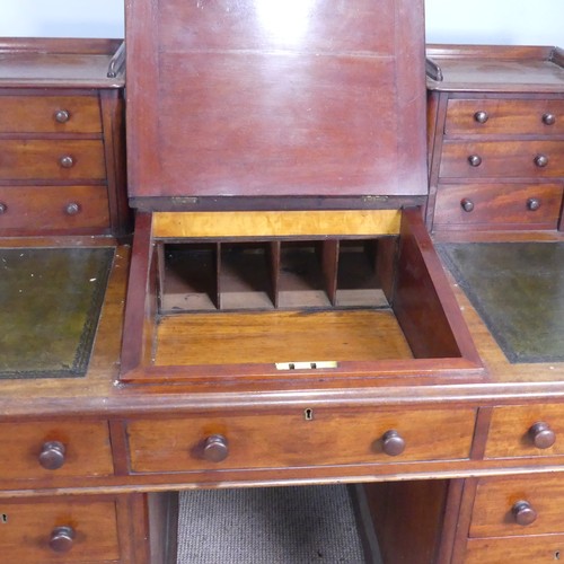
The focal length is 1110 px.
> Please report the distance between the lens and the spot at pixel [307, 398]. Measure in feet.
5.2ft
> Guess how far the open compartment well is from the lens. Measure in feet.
6.3ft
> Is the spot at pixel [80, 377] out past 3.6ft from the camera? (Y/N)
Y
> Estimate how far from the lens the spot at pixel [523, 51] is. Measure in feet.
6.8ft
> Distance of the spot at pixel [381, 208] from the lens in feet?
6.1ft
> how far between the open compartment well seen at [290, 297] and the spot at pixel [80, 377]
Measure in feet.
1.5ft
